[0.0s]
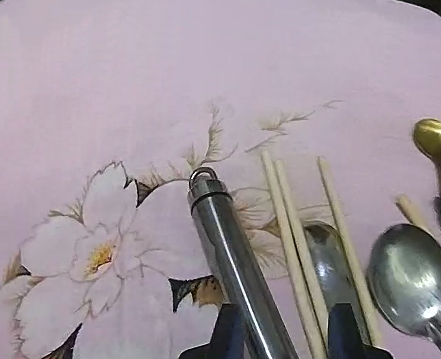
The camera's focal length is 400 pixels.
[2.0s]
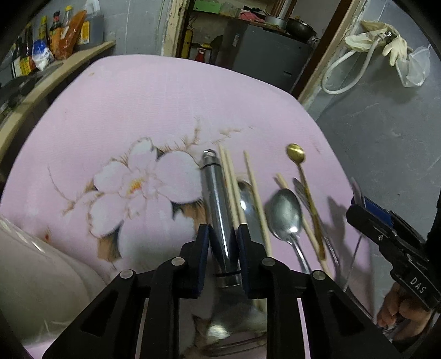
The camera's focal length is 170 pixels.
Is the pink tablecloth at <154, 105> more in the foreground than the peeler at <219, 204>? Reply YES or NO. NO
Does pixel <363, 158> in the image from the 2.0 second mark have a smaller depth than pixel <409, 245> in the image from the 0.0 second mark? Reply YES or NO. NO
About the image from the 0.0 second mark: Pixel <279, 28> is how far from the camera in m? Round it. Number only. 0.28
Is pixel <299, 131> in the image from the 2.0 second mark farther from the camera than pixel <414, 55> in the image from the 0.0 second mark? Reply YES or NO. NO
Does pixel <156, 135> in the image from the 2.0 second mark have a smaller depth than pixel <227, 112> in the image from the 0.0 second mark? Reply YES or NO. YES
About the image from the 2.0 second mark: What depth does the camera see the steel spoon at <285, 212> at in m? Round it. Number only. 0.13
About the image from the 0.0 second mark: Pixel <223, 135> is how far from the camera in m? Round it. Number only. 0.21
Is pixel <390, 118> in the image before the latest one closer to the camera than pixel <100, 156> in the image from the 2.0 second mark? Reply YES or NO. NO
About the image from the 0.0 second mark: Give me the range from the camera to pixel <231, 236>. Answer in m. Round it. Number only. 0.16
